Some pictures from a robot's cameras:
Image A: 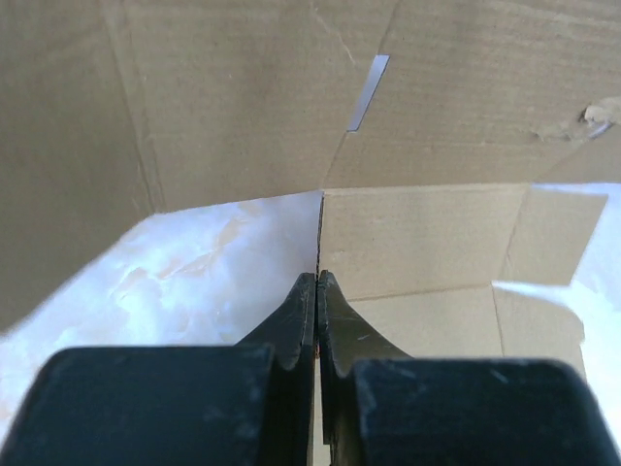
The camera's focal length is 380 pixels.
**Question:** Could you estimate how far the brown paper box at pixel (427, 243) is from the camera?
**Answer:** 0.189m

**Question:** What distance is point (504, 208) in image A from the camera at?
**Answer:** 0.192m

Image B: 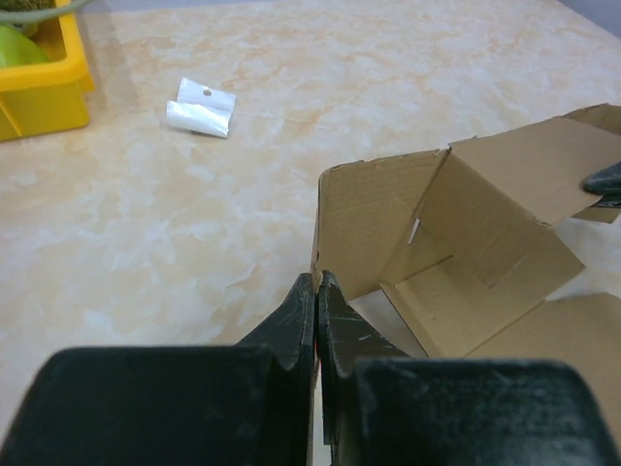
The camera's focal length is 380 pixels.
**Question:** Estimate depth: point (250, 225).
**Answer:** 0.282m

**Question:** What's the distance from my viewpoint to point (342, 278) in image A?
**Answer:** 0.186m

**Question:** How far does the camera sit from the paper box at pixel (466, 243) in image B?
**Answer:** 0.186m

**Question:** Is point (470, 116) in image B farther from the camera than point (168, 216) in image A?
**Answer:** Yes

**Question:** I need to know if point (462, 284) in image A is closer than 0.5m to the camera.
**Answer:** Yes

